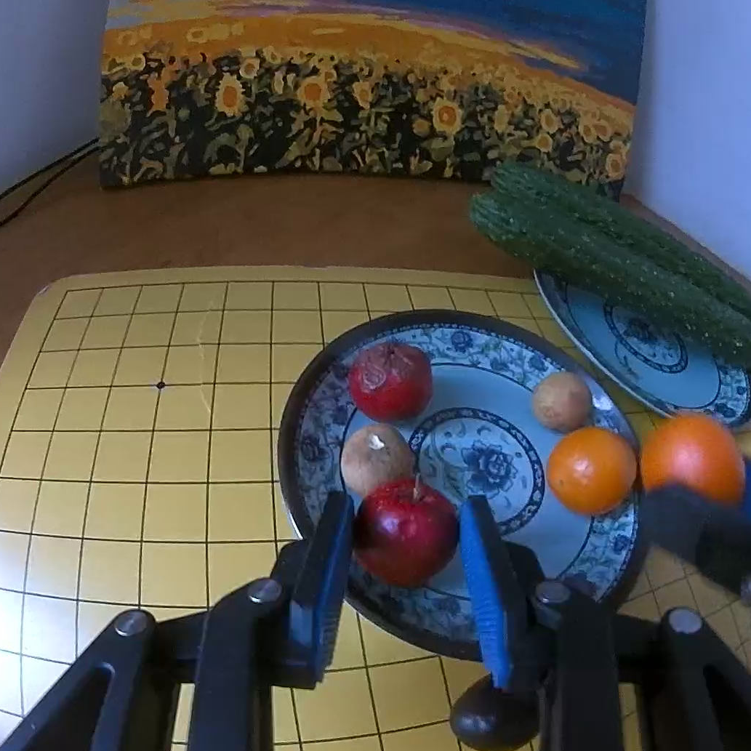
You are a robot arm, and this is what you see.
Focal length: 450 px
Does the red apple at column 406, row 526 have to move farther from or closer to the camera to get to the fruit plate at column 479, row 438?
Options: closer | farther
farther
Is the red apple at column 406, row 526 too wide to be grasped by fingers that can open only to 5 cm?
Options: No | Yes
No
